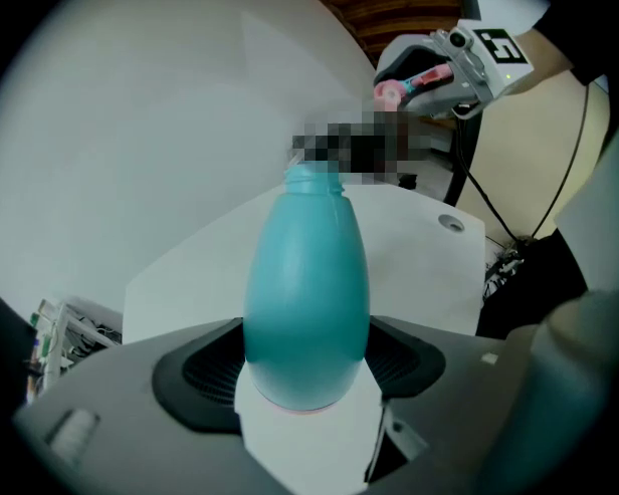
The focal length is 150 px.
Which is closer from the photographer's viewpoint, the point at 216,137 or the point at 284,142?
the point at 216,137

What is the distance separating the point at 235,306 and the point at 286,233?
209 mm

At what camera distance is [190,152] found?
2.239 feet

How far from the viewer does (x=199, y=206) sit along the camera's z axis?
0.890m

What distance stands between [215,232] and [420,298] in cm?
46.1

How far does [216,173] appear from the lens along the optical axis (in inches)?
33.99

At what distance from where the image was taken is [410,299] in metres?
0.185

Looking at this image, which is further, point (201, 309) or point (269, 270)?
point (201, 309)

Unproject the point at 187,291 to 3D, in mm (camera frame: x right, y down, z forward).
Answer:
(-235, 86, 238)

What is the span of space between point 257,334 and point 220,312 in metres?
0.195

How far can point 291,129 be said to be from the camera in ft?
3.505

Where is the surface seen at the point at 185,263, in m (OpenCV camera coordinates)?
(-0.290, 0.038, 0.293)

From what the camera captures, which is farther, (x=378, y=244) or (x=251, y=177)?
(x=251, y=177)

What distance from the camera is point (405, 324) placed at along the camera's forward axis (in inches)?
2.55

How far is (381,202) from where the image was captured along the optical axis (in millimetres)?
354

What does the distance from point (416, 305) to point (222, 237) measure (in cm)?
41.3

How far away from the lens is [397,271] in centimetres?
21.9
